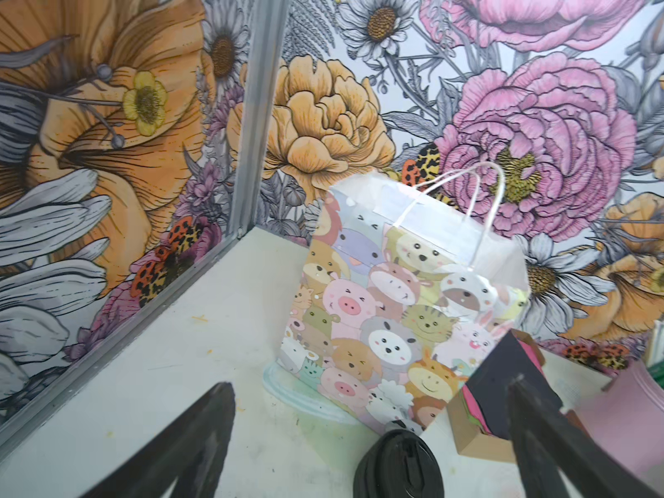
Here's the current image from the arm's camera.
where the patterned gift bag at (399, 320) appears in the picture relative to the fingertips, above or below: above
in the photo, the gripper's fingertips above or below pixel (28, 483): above
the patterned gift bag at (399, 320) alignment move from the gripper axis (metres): right: 0.028, then down: 0.112
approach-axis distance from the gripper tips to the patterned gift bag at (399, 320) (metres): 0.162
